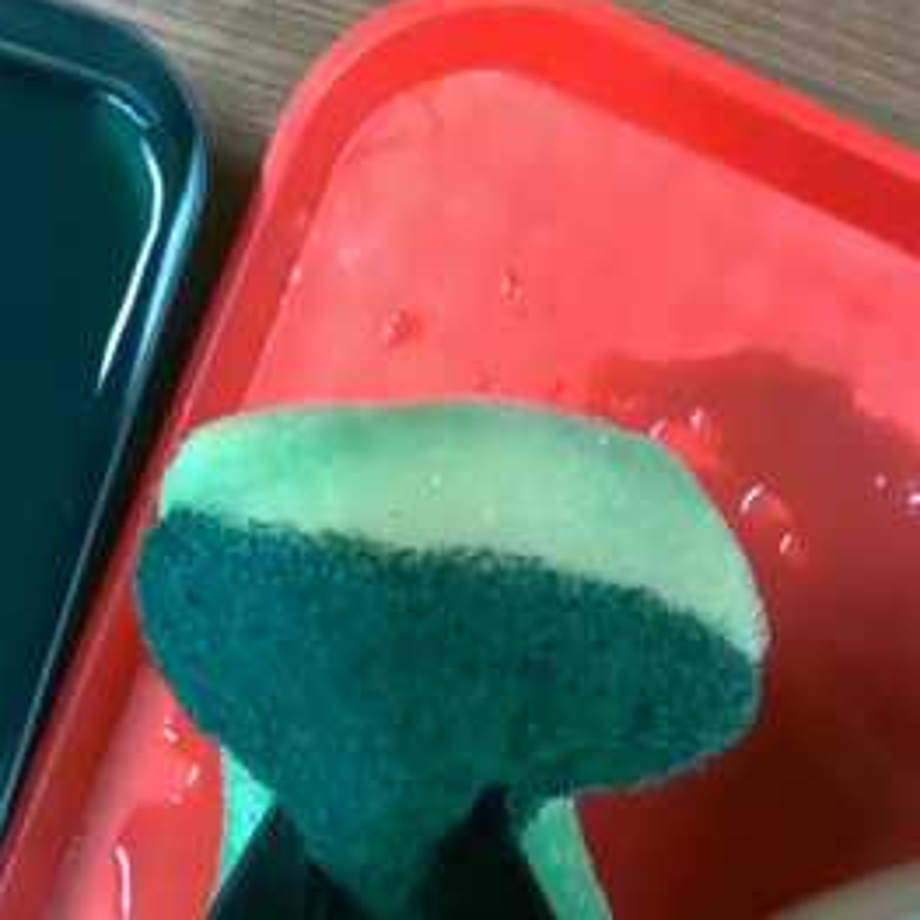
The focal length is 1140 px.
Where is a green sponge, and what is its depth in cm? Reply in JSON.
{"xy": [453, 610], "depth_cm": 8.0}
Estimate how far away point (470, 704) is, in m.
0.08
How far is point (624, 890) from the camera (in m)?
0.26
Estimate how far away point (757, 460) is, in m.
0.25
